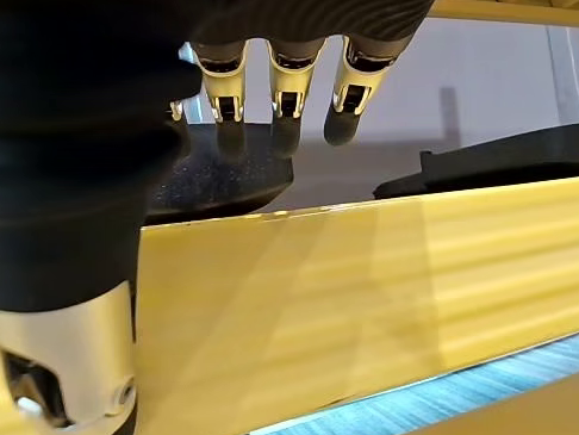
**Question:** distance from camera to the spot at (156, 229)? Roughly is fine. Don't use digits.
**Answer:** One hundred four millimetres

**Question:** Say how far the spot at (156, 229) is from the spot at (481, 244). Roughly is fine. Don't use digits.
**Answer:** One hundred twelve millimetres

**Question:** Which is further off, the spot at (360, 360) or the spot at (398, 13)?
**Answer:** The spot at (360, 360)

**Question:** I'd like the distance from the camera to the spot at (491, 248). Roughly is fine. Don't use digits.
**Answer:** One hundred forty-one millimetres

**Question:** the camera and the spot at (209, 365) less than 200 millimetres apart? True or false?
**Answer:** True

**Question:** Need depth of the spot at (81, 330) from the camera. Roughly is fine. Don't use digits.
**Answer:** Sixty-four millimetres

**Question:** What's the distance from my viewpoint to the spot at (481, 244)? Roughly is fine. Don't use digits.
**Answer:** One hundred forty millimetres

